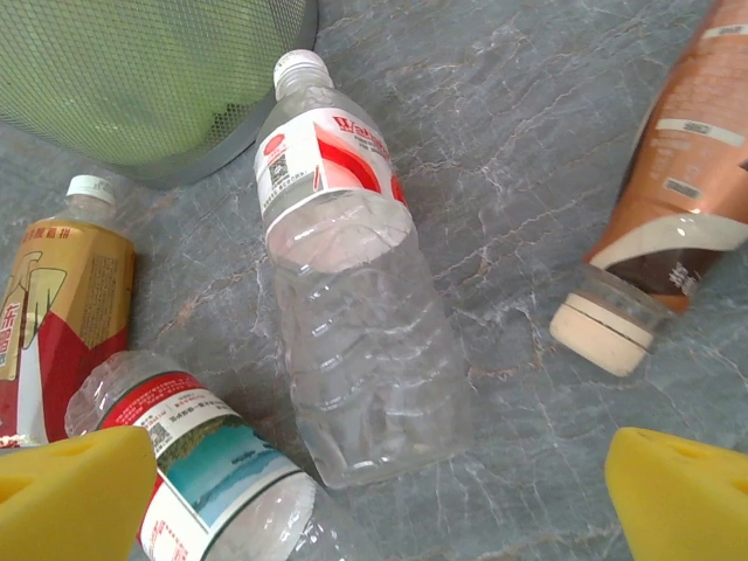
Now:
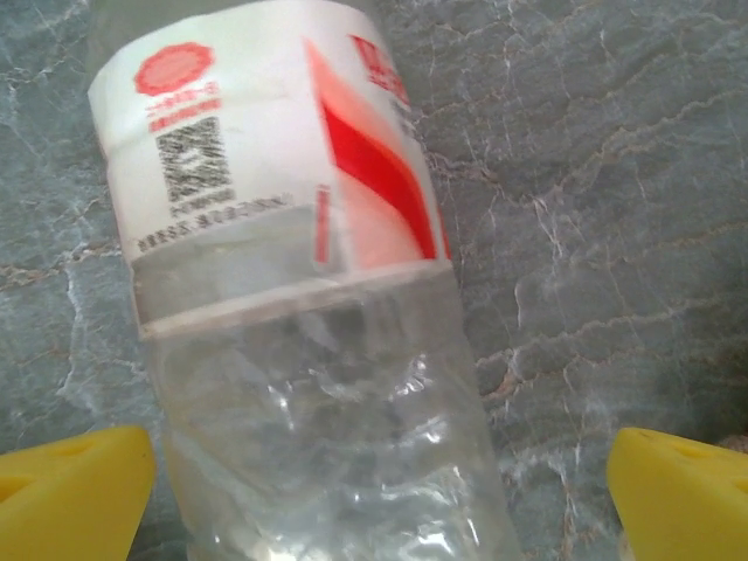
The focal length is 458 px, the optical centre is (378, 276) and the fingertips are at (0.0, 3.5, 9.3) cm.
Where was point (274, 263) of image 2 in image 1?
[301, 192]
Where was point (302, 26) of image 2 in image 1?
[313, 118]
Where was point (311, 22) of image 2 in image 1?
[316, 116]
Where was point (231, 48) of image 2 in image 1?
[290, 131]
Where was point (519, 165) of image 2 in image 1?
[471, 154]
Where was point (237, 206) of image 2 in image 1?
[290, 178]
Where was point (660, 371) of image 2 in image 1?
[575, 236]
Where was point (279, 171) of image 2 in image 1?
[302, 163]
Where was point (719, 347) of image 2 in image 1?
[610, 213]
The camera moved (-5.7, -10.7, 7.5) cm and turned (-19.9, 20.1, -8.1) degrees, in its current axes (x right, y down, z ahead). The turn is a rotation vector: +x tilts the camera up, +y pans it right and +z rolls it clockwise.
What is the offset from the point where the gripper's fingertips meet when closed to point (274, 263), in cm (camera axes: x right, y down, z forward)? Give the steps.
In image 1: (301, 192)
Lens distortion: small
Corrected for the turn = (301, 192) rotated by (19.9, -20.1, 8.1) degrees = (119, -48)
Shift in y = -48 - 263 = -311 px
Pixels from centre = -48 - 276 = -324 px
Depth = (focal length · move down - pixels from centre · move ahead) / shift = (458 · (-10.7) - (-324) · 7.5) / (-311) = (-4900.6 - (-2430)) / (-311) = -2470.6 / (-311) = 7.9 cm
Right of the camera = (x - centre x) · depth / focal length = (274 - 378) · 7.9 / 458 = -1.8 cm
Down from the camera = (y - centre y) · depth / focal length = (263 - 276) · 7.9 / 458 = -0.2 cm
From the fingertips = (right, down, depth) - fingertips = (-1.8, -0.2, 7.9) - (0.0, 3.5, 9.3) = (-1.8, -3.7, -1.4) cm
If I closed now, would that point be between the fingertips? no
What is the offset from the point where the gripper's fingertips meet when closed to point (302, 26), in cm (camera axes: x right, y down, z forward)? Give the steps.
In image 1: (313, 118)
Lens distortion: small
Corrected for the turn = (313, 118) rotated by (19.9, -20.1, 8.1) degrees = (140, -160)
Shift in y = -160 - 26 = -186 px
Pixels from centre = -160 - 276 = -436 px
Depth = (focal length · move down - pixels from centre · move ahead) / shift = (458 · (-10.7) - (-436) · 7.5) / (-186) = (-4900.6 - (-3270)) / (-186) = -1630.6 / (-186) = 8.8 cm
Right of the camera = (x - centre x) · depth / focal length = (302 - 378) · 8.8 / 458 = -1.5 cm
Down from the camera = (y - centre y) · depth / focal length = (26 - 276) · 8.8 / 458 = -4.8 cm
From the fingertips = (right, down, depth) - fingertips = (-1.5, -4.8, 8.8) - (0.0, 3.5, 9.3) = (-1.5, -8.3, -0.5) cm
If I closed now, would that point be between the fingertips? no
